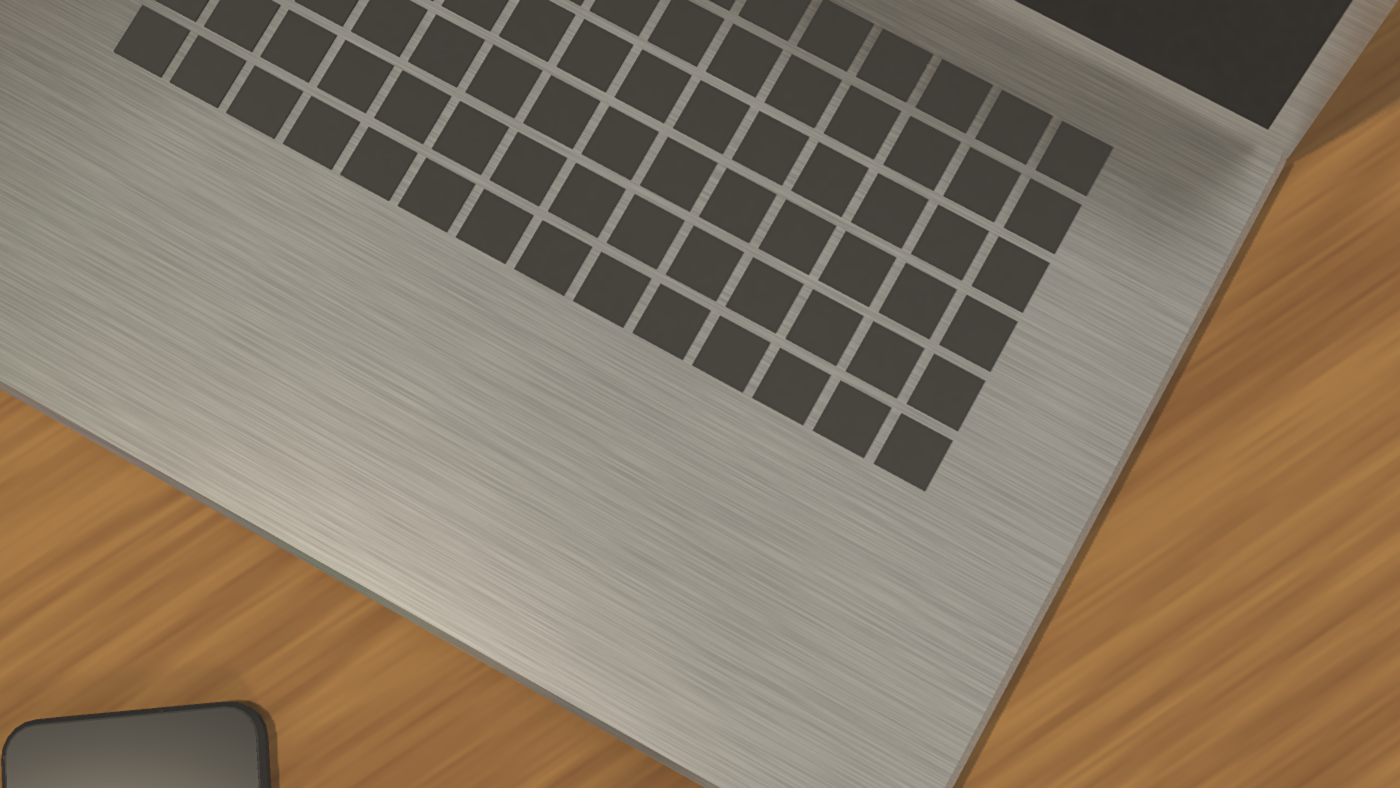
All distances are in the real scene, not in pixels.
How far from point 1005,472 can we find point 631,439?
10.3 centimetres

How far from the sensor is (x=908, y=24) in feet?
2.182

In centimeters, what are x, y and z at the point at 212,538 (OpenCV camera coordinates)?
(-13.7, 4.1, 65.7)

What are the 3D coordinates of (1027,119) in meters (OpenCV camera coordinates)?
(0.092, -0.077, 0.658)

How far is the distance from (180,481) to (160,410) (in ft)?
0.069

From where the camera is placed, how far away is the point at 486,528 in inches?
25.30

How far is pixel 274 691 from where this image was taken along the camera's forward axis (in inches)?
25.53

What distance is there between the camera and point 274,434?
65.0 centimetres

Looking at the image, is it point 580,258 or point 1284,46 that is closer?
point 1284,46

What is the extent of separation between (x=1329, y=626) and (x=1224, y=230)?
0.113 m

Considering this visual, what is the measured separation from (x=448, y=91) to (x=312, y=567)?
140mm

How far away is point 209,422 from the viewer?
0.651 m

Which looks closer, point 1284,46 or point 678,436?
point 1284,46

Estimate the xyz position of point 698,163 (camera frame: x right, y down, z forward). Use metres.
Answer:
(0.000, -0.065, 0.659)

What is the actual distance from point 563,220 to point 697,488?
85 millimetres

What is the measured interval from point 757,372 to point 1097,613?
4.51 inches

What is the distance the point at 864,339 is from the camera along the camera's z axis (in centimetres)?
64.8

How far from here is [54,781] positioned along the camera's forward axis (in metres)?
0.638

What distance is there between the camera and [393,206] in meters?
0.660

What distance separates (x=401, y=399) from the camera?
2.133 ft
